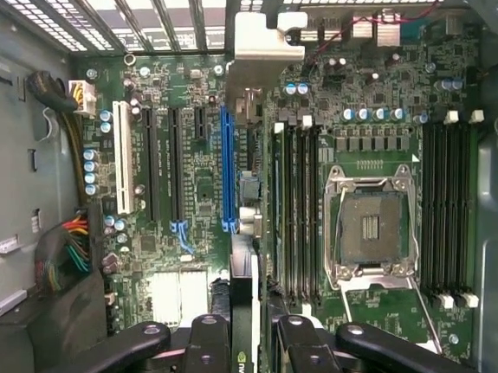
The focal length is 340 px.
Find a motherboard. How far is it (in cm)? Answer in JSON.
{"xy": [351, 164], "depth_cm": 27.6}
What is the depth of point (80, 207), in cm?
27.7
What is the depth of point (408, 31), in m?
0.26
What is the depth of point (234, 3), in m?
0.18
